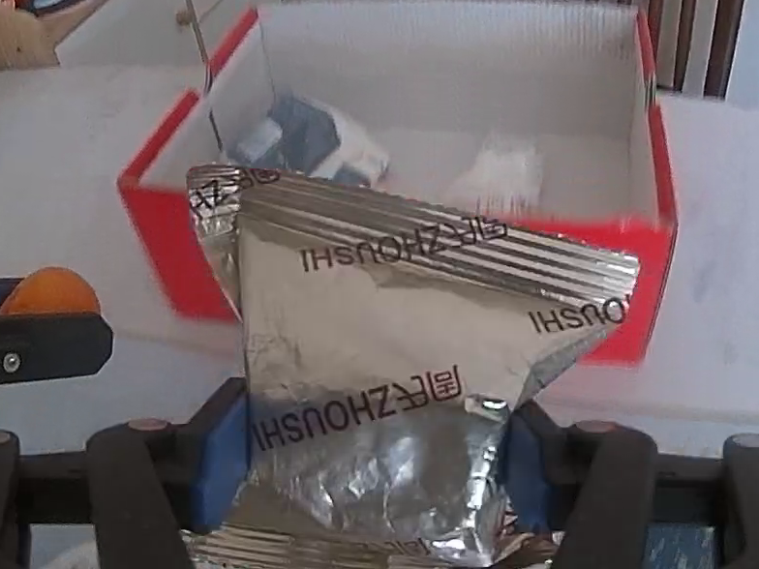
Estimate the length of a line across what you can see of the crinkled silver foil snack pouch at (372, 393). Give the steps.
Actual size: about 6.7 cm
Edges: (337, 542), (418, 203)
Size in the image = sqrt((418 - 337)^2 + (542 - 203)^2) = 349 px
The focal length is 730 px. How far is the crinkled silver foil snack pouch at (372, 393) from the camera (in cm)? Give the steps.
Depth = focal length * actual size / size in the image = 730 * 6.7 / 349 = 14.0 cm
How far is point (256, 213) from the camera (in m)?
0.139
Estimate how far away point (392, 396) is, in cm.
13.0
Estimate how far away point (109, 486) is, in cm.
7.8
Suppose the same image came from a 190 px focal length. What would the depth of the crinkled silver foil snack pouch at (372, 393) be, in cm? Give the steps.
Depth = focal length * actual size / size in the image = 190 * 6.7 / 349 = 3.6 cm
